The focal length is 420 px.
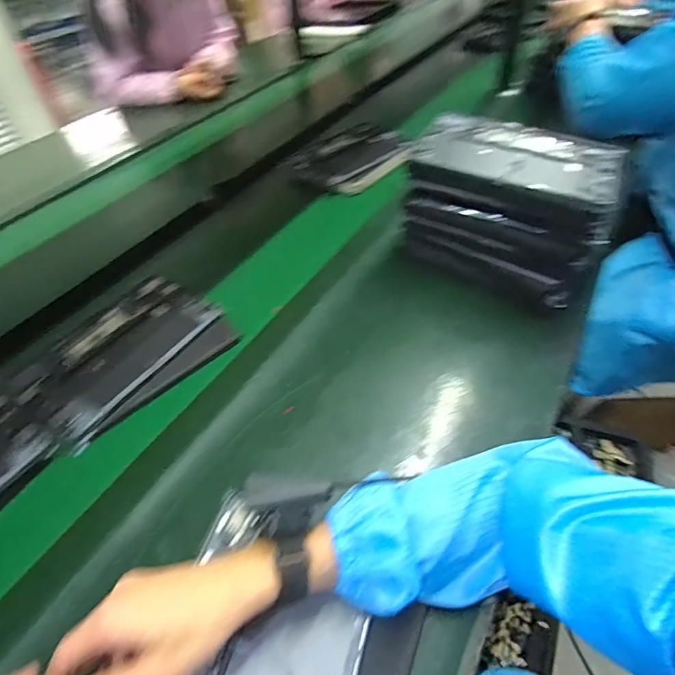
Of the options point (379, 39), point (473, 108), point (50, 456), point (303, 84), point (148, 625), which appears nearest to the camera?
point (148, 625)

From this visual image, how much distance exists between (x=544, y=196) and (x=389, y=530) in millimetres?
432

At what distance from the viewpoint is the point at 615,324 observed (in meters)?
0.768

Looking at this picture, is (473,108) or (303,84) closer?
(473,108)

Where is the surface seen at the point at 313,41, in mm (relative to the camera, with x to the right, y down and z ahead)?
(-85, -1071, 1521)

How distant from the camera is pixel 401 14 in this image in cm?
201.2

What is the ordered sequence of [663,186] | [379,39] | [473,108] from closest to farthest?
[663,186]
[473,108]
[379,39]

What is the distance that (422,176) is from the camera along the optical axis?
0.589m

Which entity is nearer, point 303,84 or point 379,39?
point 303,84

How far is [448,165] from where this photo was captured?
57.4cm

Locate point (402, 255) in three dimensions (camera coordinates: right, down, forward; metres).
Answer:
(0.106, -0.132, 0.681)

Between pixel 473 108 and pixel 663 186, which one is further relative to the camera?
pixel 473 108

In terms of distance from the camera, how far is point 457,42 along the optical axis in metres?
1.258

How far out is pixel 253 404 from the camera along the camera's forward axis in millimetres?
508

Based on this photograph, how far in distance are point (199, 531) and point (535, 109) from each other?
1.253 m

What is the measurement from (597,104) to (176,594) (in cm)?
95.2

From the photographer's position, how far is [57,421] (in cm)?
50.0

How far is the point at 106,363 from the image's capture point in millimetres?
572

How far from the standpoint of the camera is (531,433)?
1.588 feet

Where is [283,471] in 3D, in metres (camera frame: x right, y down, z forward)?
(-0.061, 0.152, 0.478)

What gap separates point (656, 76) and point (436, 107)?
2.311 ft

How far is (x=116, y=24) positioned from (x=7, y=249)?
666mm

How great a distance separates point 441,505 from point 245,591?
16.0cm
